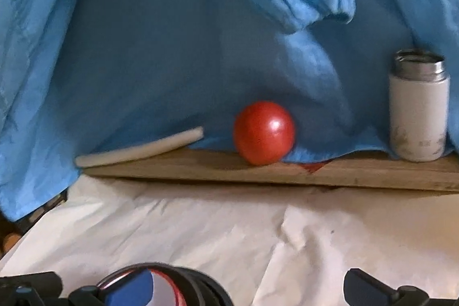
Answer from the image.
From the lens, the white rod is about 0.42 m away.
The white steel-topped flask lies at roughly 0.24 m from the camera.
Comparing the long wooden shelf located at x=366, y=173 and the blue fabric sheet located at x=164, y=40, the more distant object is the blue fabric sheet.
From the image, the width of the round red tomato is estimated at 0.07 m.
